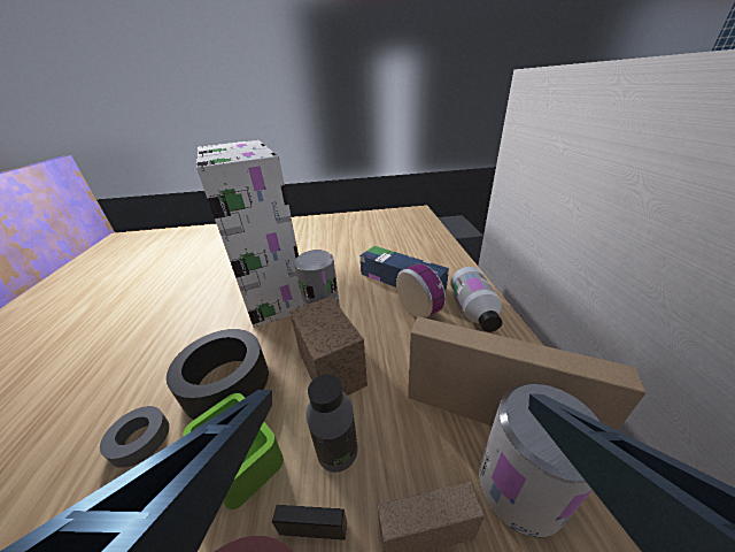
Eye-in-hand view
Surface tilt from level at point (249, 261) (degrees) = 90
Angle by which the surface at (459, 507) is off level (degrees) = 0
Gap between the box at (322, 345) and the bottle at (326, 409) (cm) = 3
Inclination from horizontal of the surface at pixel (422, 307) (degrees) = 90
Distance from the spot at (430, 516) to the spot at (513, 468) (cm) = 7
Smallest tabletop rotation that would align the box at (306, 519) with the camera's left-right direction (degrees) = 4
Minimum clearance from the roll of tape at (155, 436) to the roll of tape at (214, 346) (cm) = 2
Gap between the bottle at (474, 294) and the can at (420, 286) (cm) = 3
